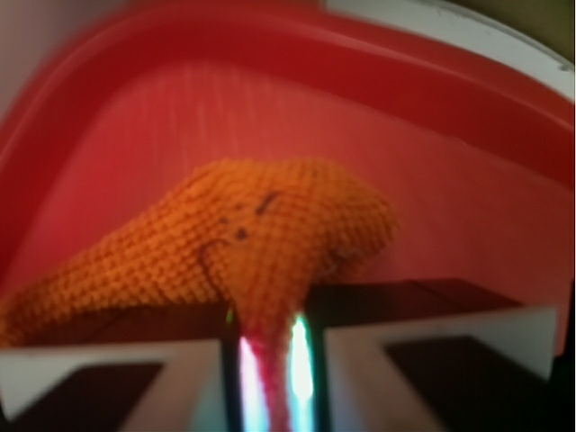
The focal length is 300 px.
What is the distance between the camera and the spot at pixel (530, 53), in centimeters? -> 9.2
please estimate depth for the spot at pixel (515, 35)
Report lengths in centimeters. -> 9.3
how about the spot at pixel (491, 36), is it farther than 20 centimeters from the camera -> No
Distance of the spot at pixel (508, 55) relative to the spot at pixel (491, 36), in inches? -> 0.3
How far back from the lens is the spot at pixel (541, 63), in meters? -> 0.091
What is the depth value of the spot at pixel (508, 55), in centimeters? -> 9.3
